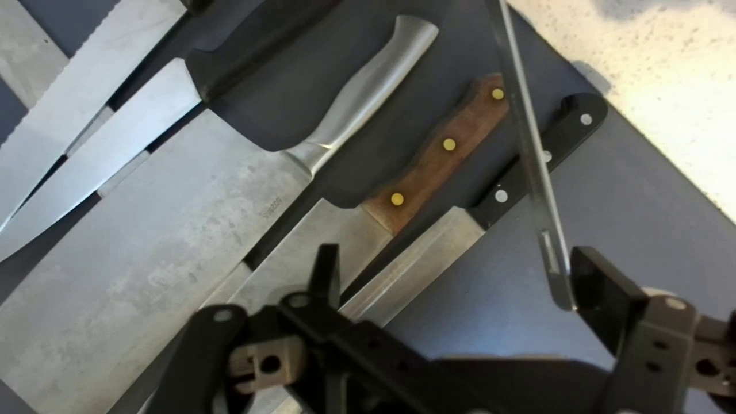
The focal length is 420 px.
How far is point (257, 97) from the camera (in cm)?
25.1
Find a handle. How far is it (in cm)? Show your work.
Pixel: (369, 88)
Edge pixels: (348, 80), (379, 107)
Size in pixels = sqrt((379 - 348)^2 + (107 - 80)^2) = 41 px
Actual size: about 2.4 cm
Depth = focal length * actual size / size in pixels = 420 * 2.4 / 41 = 24.6 cm
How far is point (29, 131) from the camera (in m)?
0.230
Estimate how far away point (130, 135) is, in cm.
23.6
